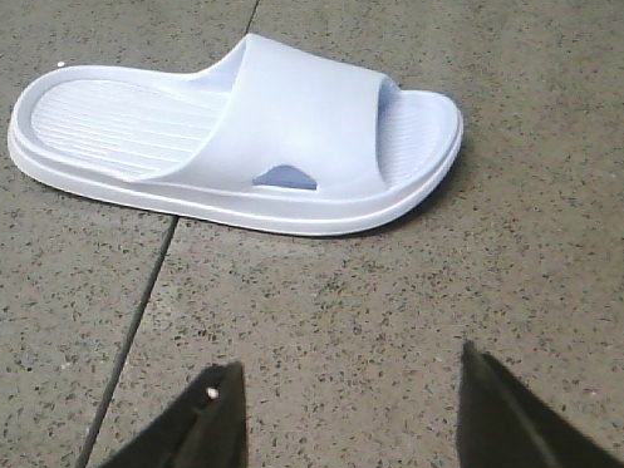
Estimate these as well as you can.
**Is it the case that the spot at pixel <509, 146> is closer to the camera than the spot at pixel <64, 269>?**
No

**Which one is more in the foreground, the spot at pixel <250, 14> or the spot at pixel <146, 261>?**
The spot at pixel <146, 261>

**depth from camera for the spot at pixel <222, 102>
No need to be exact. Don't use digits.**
Three hundred fifty-one millimetres

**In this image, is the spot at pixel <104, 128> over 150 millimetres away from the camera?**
Yes

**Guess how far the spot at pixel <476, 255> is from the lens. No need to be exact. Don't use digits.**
Three hundred ten millimetres

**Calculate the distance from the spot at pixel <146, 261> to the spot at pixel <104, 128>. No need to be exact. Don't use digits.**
Eighty millimetres

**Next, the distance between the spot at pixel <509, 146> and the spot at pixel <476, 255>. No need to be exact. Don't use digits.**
Ninety-one millimetres

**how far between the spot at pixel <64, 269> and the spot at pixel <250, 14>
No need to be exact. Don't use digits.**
Two hundred forty-nine millimetres

